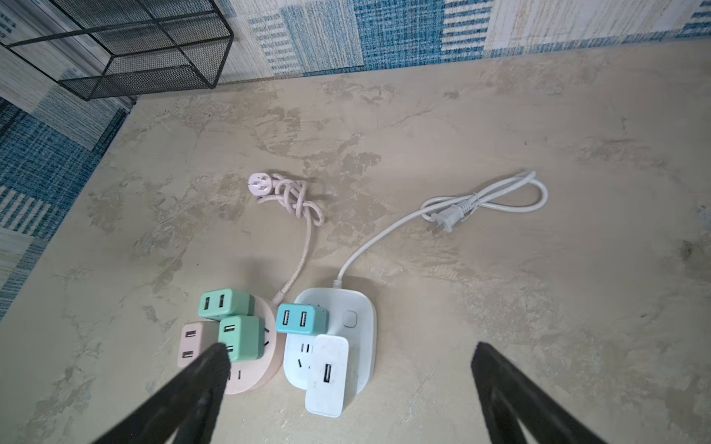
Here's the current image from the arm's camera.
In the camera on the hand, the white adapter plug at <326, 374> is how much up or down from the gripper center line, in cm? Return JSON. Count up as positive. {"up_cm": -11.3}
The white power strip at <358, 308>: nearer than 40 centimetres to the end effector's fingertips? Return JSON. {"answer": true}
Tool tip moves 20 centimetres along its heading. Still short of the blue adapter at <300, 319> afterwards? Return JSON. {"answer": false}
Robot, how far forward along the tool axis is the white adapter plug at <326, 374> from your fingertips, in cm? Return JSON. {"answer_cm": 6.9}
What lateral correction lines the TCP up with the white adapter plug at <326, 374>, in cm? Return JSON. Count right as positive. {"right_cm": -1.9}
With respect to the gripper, is the blue adapter at <300, 319> located on the left or on the right? Return JSON. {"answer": "left"}
